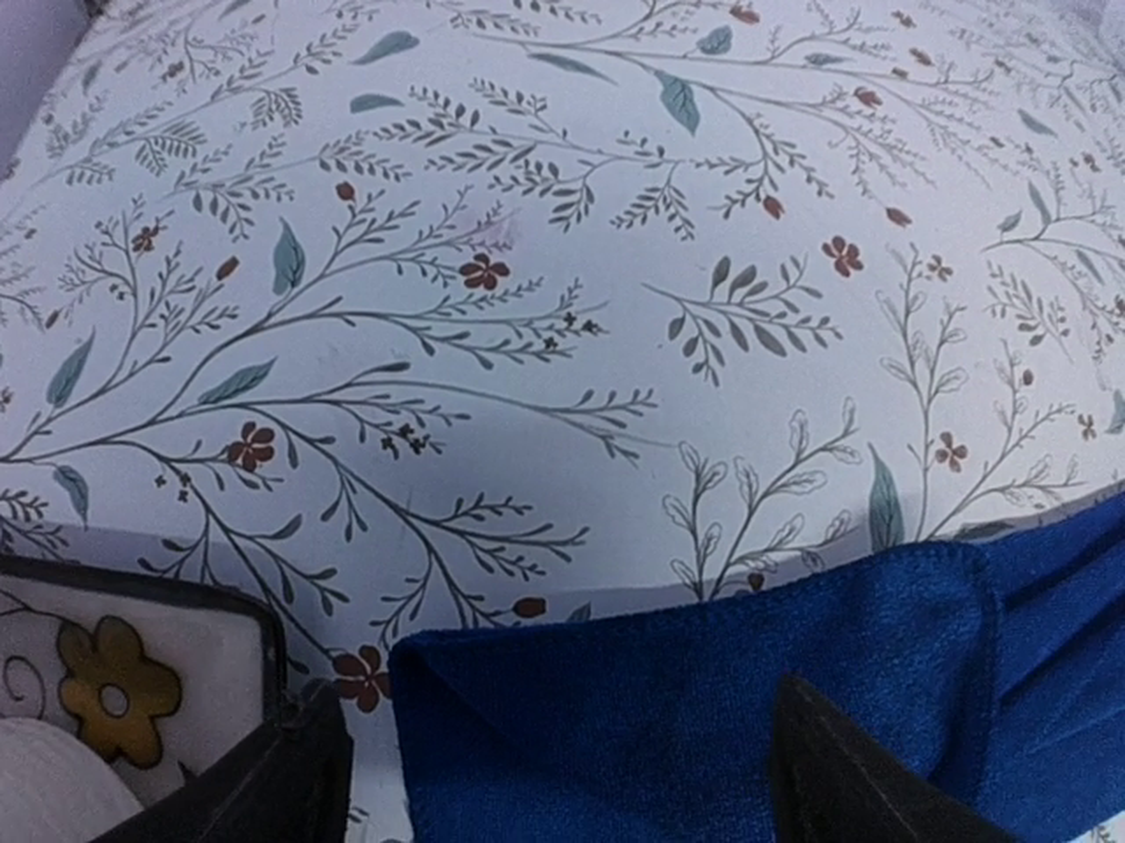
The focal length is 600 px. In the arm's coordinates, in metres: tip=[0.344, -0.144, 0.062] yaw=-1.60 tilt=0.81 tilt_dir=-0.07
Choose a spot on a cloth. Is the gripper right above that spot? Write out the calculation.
Cloth: pixel (619, 727)
Spot straight below the gripper: (550, 688)
Gap right in the image ~ 0.017 m
Gap up in the image ~ -0.010 m
Image right, in the arm's axes = (cos(yaw), sin(yaw)) = (cos(-1.60), sin(-1.60)) = (-0.029, -1.000)
Image up, in the arm's axes = (-sin(yaw), cos(yaw)) = (1.000, -0.029)
Move = gap right * image right + gap up * image up = 0.017 * (-0.029, -1.000) + (-0.010) * (1.000, -0.029) = (-0.010, -0.017) m
Target = tip + move = (0.344, -0.144) + (-0.010, -0.017) = (0.334, -0.161) m
Length of the move = sqrt((-0.010)**2 + (-0.017)**2) = 0.01972 m
Lined up (within 0.02 m)? 0.01972 < 0.02, so yes
